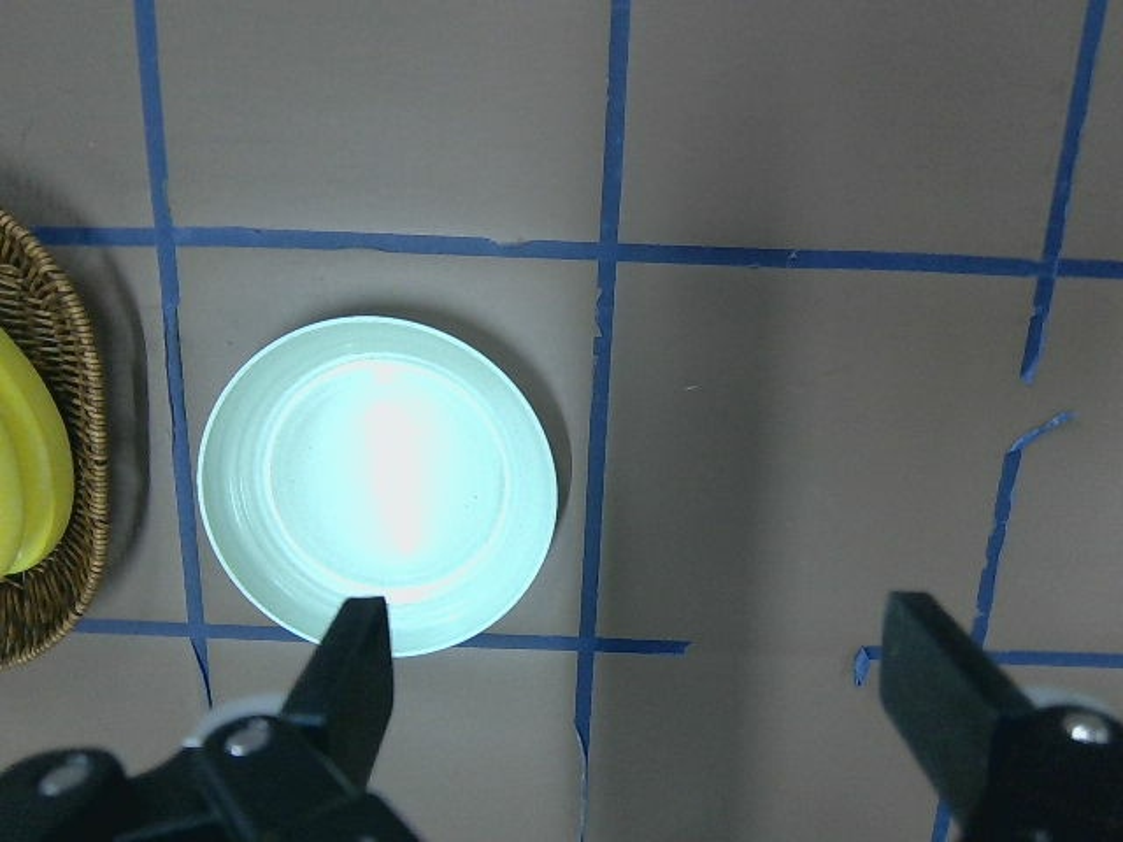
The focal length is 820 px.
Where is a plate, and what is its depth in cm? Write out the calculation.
Location: (376, 460)
Edges: (201, 454), (554, 514)
Apparent span = sqrt((554 - 201)**2 + (514 - 454)**2) = 358 px
Physical span ~ 19.6 cm
Distance from the camera = focal length * physical span / apparent span = 820 * 19.6 / 358 = 44.9 cm
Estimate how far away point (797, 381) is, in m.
0.460
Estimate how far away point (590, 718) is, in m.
0.518
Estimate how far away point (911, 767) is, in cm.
52.9
